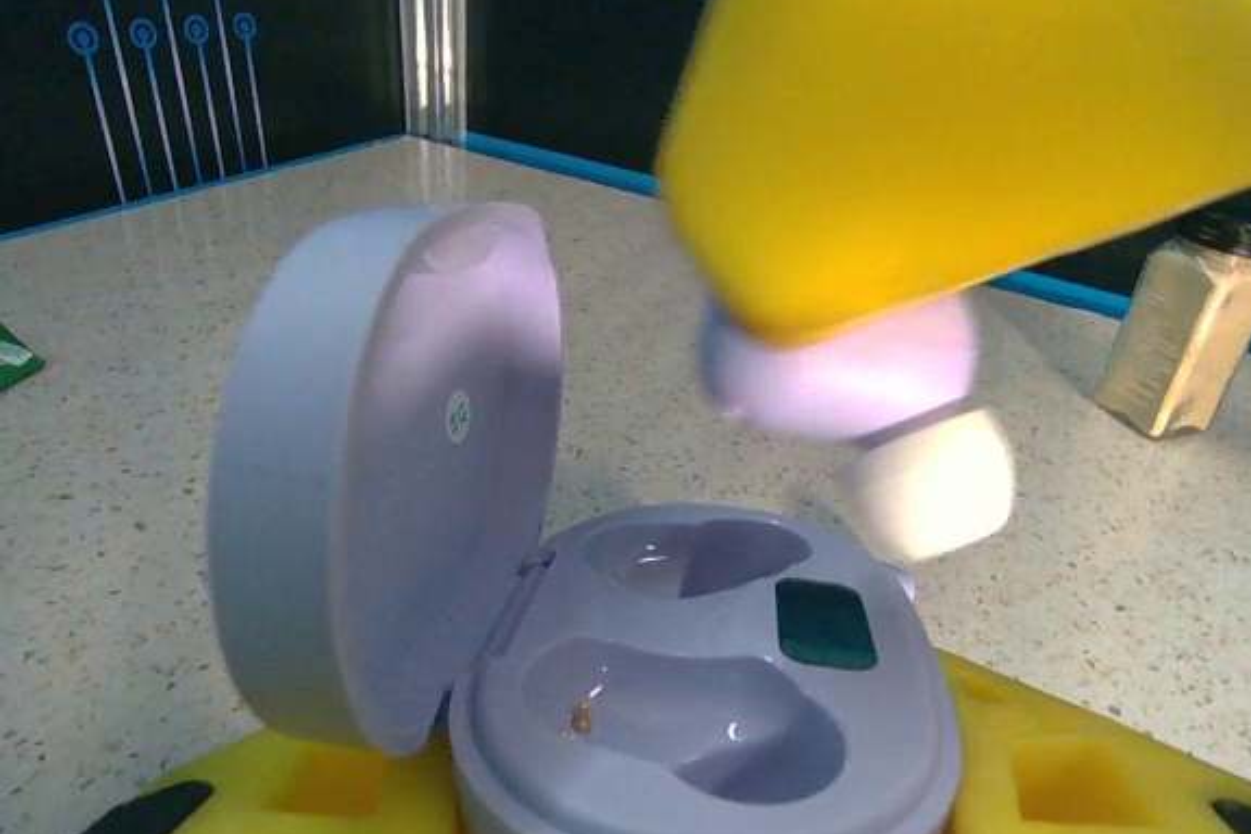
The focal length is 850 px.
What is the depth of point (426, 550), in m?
0.066
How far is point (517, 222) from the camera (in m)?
0.079
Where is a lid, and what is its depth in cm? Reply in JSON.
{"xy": [392, 472], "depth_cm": 6.0}
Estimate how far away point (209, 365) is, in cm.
35.7
